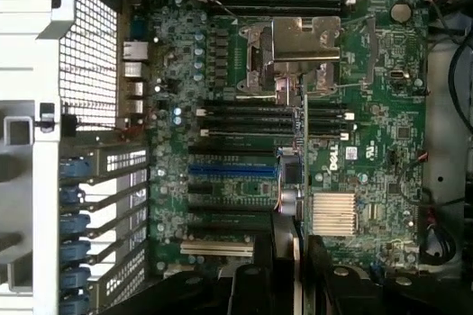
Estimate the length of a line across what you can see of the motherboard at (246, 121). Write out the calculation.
True size ≈ 28.4 cm
Endpoints: (149, 124), (424, 118)
Size in the image = √((424 − 149)² + (124 − 118)²) = 275 px
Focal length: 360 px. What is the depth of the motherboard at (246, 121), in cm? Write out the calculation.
Distance = focal length × true size ÷ size in the image = 360 × 28.4 ÷ 275 = 37.2 cm
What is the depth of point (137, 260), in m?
0.347
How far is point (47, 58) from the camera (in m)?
0.221
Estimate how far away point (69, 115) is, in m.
0.238
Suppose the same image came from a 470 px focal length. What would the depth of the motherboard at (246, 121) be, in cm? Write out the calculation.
Distance = focal length × true size ÷ size in the image = 470 × 28.4 ÷ 275 = 48.5 cm
